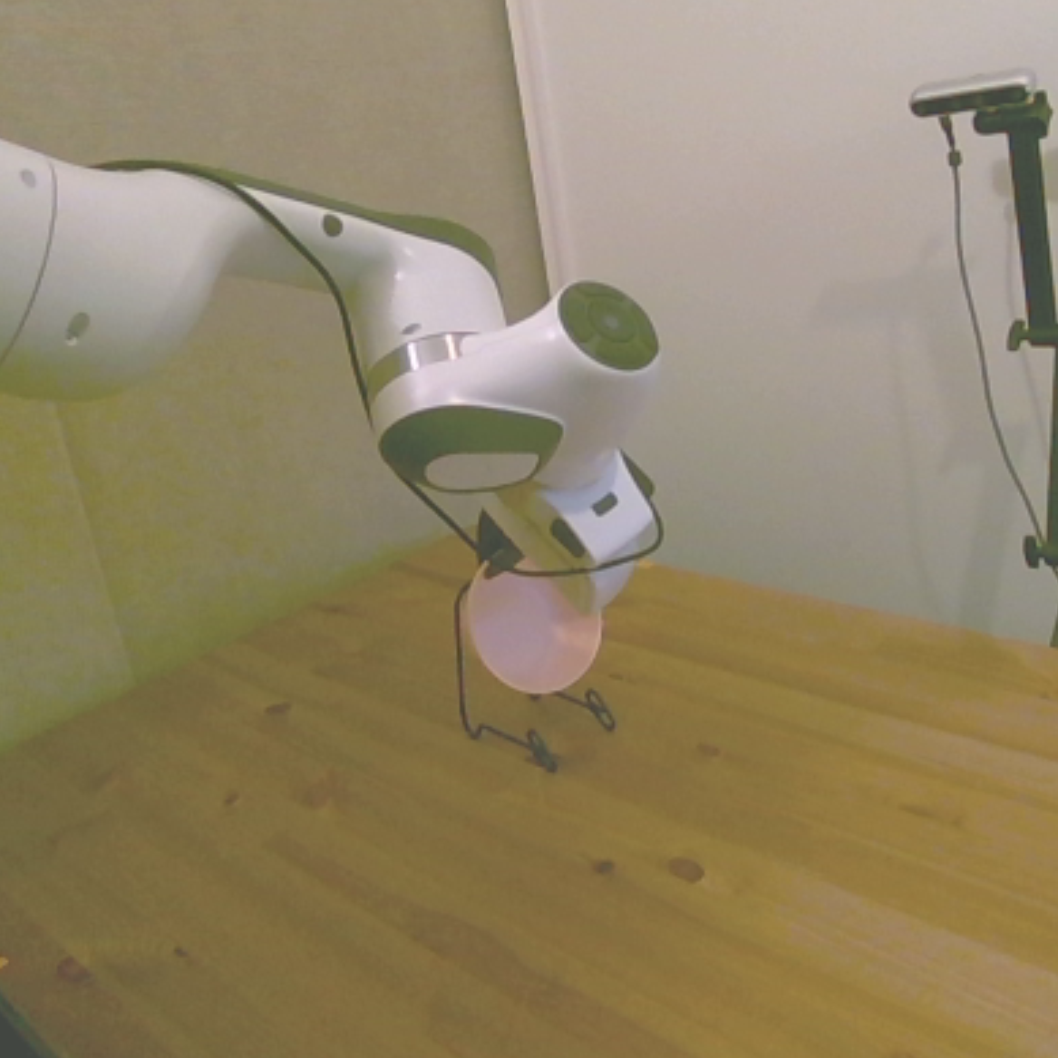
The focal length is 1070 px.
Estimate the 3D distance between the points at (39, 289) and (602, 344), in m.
0.29
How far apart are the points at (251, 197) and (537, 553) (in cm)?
34.6
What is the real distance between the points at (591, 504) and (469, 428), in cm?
14.9
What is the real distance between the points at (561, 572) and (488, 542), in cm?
10.2
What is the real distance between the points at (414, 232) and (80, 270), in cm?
24.4
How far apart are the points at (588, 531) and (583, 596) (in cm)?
7.7
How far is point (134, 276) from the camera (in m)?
0.47
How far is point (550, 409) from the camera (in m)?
0.64
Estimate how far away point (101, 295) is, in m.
0.46
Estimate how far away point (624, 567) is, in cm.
77.2
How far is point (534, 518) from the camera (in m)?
0.74
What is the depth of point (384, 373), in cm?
63.5
